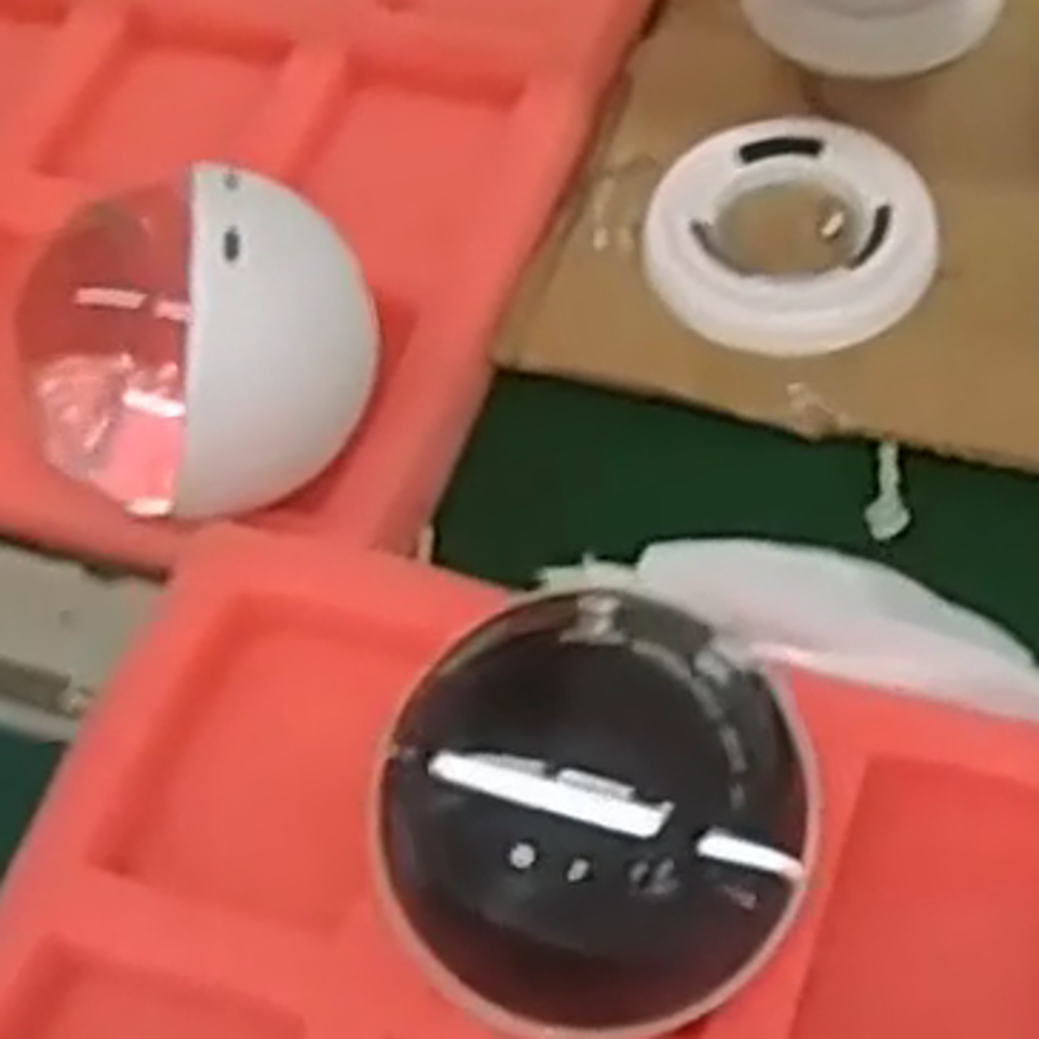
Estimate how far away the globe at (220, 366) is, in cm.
41.3
